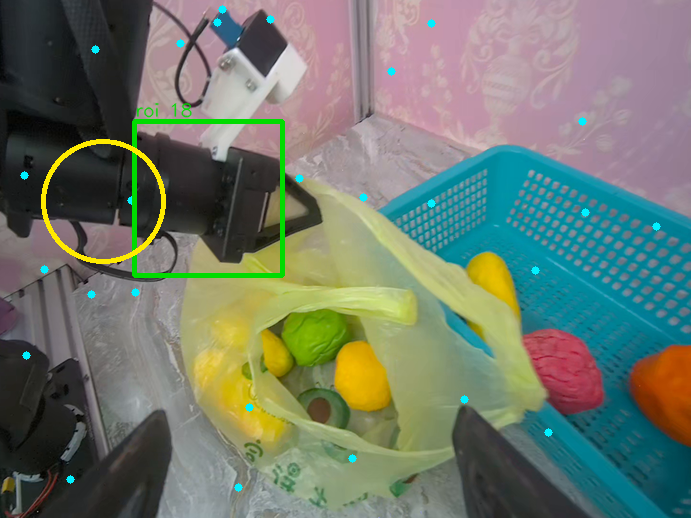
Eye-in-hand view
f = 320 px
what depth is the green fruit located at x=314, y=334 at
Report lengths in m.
0.350 meters

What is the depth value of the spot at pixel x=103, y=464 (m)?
0.067 meters

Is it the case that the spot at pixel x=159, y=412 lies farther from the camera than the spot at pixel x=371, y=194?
no

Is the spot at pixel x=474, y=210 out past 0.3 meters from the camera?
yes

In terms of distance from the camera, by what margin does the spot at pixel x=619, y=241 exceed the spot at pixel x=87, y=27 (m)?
0.287 meters

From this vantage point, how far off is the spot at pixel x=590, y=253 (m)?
0.424 meters

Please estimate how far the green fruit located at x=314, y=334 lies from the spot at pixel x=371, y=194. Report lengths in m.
0.310 meters

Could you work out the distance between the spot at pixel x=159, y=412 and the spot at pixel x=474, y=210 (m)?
0.465 meters

